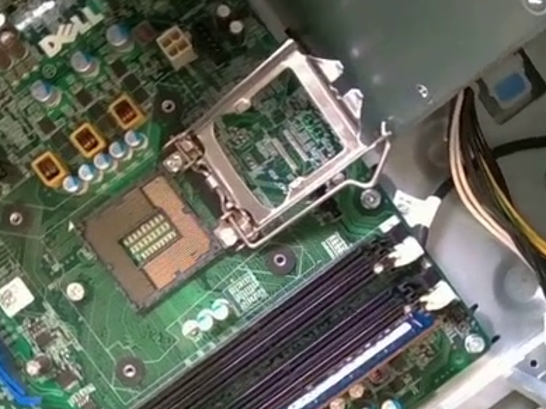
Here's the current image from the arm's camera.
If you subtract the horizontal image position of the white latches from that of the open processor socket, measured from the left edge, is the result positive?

no

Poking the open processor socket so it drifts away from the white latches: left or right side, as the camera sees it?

right

